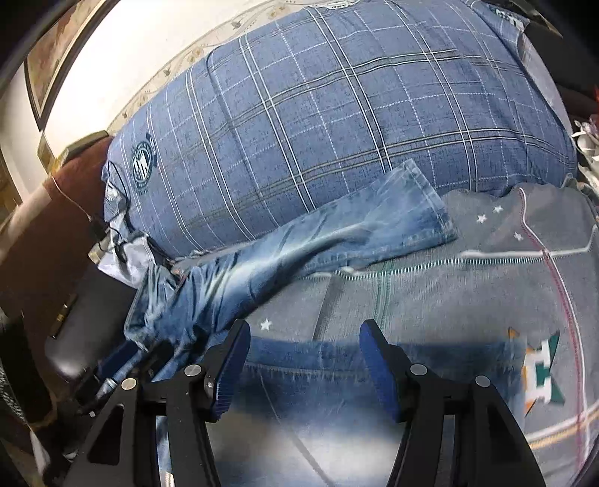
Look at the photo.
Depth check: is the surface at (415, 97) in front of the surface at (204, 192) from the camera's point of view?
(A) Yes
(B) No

(A)

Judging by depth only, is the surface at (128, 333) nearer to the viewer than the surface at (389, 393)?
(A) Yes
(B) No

(B)

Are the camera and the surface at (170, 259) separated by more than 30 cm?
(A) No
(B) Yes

(B)

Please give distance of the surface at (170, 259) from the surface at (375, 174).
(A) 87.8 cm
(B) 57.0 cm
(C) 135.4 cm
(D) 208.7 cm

(B)

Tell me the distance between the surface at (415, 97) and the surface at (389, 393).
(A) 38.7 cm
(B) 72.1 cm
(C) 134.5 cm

(A)

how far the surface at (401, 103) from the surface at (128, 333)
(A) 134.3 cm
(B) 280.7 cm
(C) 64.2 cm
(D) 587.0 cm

(C)

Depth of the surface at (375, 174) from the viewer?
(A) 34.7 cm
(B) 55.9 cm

(A)

